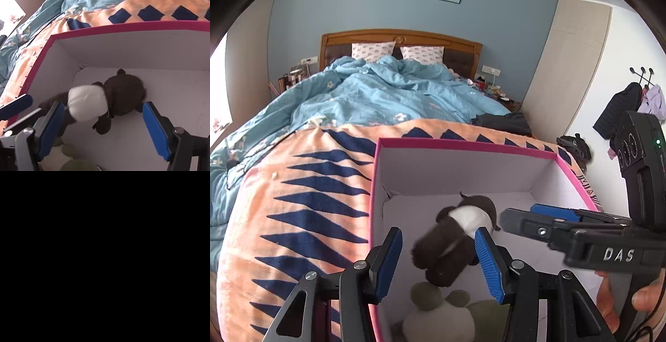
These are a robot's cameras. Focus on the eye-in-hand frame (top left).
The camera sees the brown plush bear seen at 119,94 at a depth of 170 millimetres.
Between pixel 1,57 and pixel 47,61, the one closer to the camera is pixel 47,61.
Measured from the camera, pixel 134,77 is 181 millimetres away.
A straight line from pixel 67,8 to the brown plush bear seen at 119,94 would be 849 millimetres long.
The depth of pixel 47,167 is 159 millimetres.
